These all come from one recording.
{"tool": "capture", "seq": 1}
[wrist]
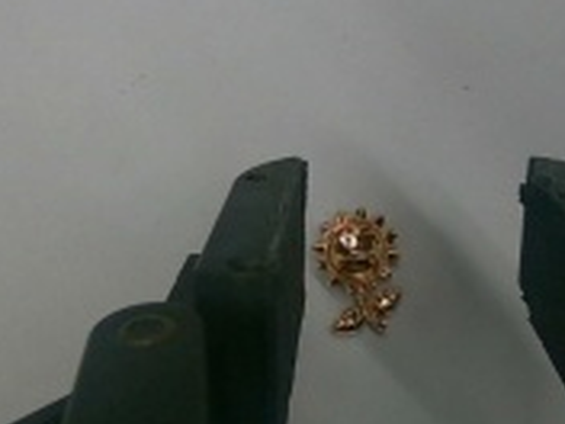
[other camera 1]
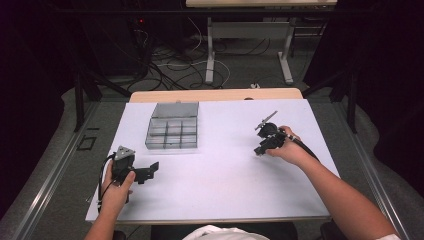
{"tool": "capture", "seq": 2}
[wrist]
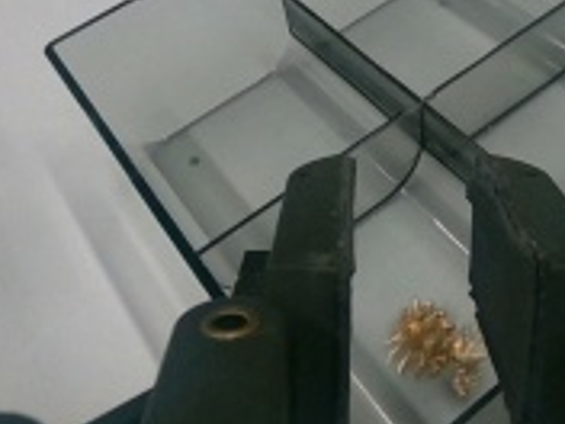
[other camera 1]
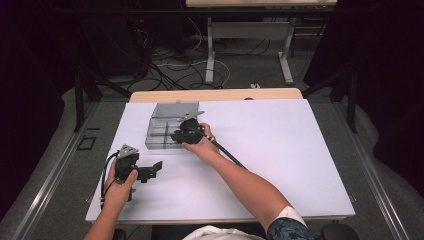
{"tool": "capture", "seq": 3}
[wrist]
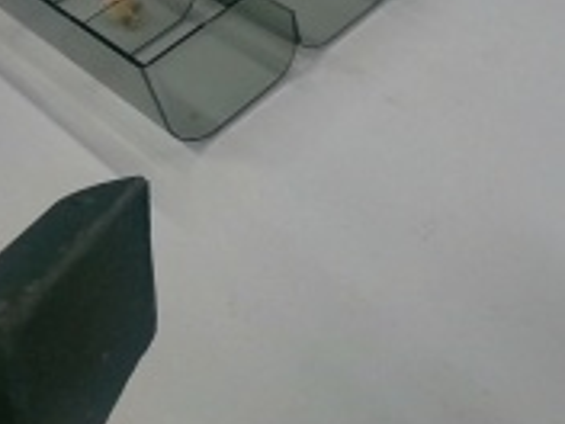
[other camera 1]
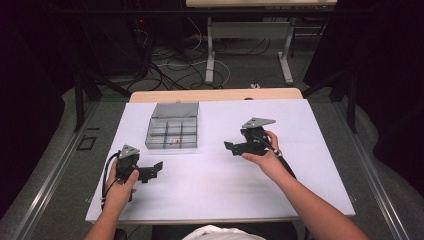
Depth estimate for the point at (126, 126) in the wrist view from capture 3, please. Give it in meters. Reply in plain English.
The distance between the lens and the point at (126, 126) in the wrist view from capture 3 is 0.265 m.
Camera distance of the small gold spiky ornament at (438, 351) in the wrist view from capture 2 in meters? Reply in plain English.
The small gold spiky ornament at (438, 351) in the wrist view from capture 2 lies at roughly 0.142 m from the camera.
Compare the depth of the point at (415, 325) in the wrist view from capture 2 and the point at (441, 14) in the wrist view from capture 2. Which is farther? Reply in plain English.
From the camera's viewpoint, the farther of the point at (415, 325) in the wrist view from capture 2 and the point at (441, 14) in the wrist view from capture 2 is the point at (441, 14) in the wrist view from capture 2.
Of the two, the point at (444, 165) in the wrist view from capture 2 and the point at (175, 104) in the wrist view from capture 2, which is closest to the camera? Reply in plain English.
In the depth comparison of the point at (444, 165) in the wrist view from capture 2 and the point at (175, 104) in the wrist view from capture 2, the closer one is the point at (444, 165) in the wrist view from capture 2.
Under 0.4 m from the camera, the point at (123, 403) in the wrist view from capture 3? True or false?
true
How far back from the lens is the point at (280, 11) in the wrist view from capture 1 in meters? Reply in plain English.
The point at (280, 11) in the wrist view from capture 1 has a depth from the camera of 0.132 m.
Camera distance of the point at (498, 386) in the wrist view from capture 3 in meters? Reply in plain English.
The point at (498, 386) in the wrist view from capture 3 appears at a camera distance of 0.181 m.
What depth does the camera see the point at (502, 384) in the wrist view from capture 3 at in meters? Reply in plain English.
The z-distance from the camera to the point at (502, 384) in the wrist view from capture 3 is 0.181 m.
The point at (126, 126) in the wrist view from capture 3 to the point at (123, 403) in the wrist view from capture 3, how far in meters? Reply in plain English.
The vector from the point at (126, 126) in the wrist view from capture 3 to the point at (123, 403) in the wrist view from capture 3 has a length of 0.107 m.
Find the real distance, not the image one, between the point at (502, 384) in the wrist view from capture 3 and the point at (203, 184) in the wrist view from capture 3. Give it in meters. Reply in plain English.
Going straight from the point at (502, 384) in the wrist view from capture 3 to the point at (203, 184) in the wrist view from capture 3 covers 0.117 m.
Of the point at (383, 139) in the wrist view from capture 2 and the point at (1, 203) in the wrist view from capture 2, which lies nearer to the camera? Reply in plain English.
Comparing the point at (383, 139) in the wrist view from capture 2 with the point at (1, 203) in the wrist view from capture 2, the nearer to the camera is the point at (383, 139) in the wrist view from capture 2.
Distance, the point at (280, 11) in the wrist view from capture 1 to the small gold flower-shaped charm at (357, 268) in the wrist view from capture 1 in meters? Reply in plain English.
Between the point at (280, 11) in the wrist view from capture 1 and the small gold flower-shaped charm at (357, 268) in the wrist view from capture 1, the distance is 0.051 m.
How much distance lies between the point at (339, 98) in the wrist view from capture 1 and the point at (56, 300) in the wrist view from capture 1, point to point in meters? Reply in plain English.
Straight-line distance, the point at (339, 98) in the wrist view from capture 1 to the point at (56, 300) in the wrist view from capture 1: 0.063 m.
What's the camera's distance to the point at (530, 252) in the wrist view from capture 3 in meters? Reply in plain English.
Relative to the camera, the point at (530, 252) in the wrist view from capture 3 sits at a depth of 0.202 m.
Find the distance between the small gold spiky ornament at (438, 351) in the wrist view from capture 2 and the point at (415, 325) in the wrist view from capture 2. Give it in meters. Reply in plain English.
The straight-line distance between the small gold spiky ornament at (438, 351) in the wrist view from capture 2 and the point at (415, 325) in the wrist view from capture 2 is 0.007 m.
